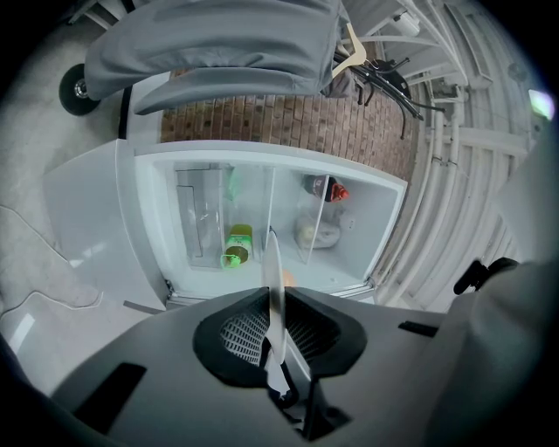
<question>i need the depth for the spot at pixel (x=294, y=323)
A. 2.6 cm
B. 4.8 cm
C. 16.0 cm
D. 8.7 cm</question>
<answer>D</answer>
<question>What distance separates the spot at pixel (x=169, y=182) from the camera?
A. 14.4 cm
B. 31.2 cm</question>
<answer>B</answer>
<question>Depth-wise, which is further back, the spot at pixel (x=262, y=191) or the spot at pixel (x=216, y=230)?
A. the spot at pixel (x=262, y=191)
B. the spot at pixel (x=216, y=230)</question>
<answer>A</answer>
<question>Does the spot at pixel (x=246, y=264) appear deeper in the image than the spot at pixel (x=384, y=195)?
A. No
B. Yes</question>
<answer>B</answer>
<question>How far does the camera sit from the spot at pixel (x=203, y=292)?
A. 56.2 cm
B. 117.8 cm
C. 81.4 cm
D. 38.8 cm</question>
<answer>D</answer>
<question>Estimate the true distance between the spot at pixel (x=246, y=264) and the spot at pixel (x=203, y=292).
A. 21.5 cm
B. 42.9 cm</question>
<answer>A</answer>
